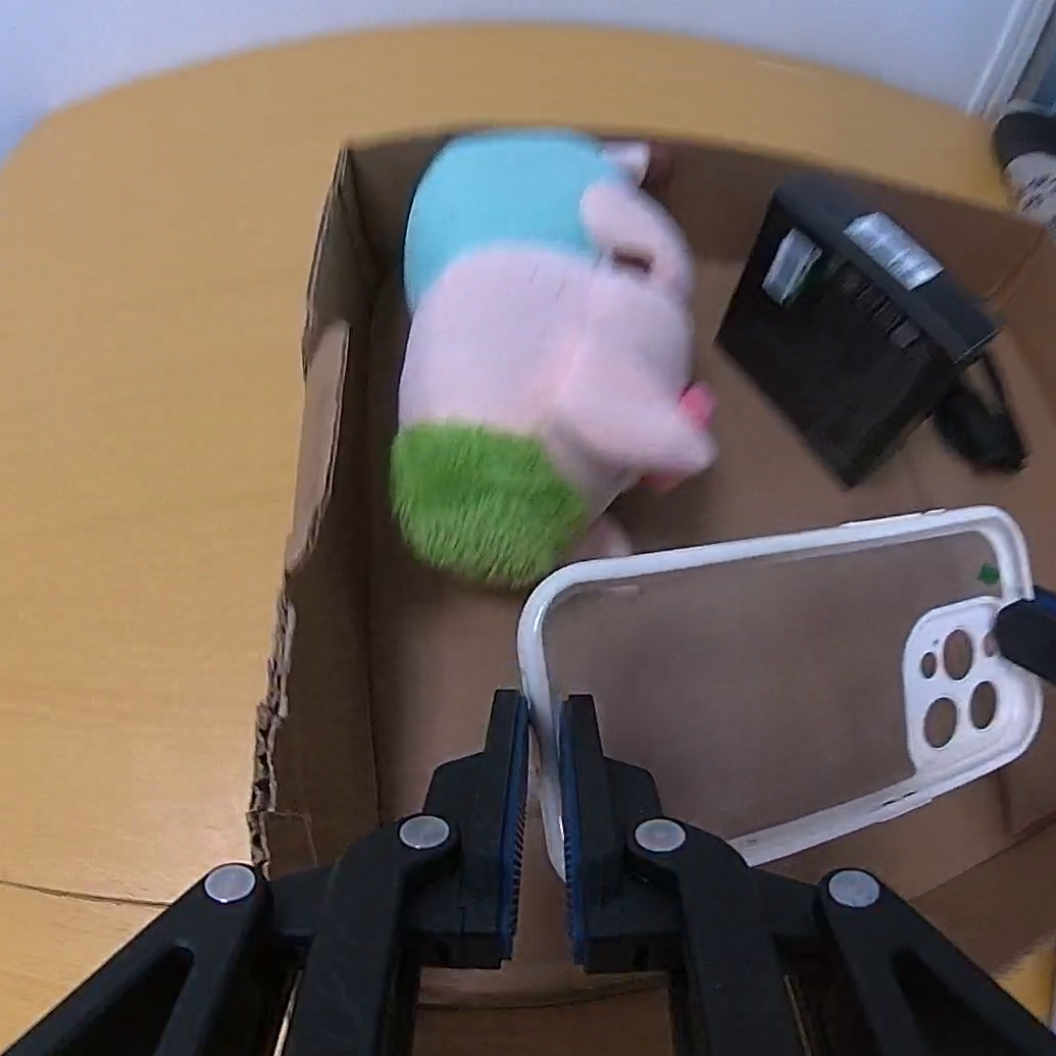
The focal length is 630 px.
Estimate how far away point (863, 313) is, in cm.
20.0
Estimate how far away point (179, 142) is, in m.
0.376
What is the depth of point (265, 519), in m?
0.236
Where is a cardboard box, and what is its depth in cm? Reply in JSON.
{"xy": [389, 658], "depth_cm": 20.8}
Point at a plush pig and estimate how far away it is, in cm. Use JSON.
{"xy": [548, 387], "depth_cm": 16.1}
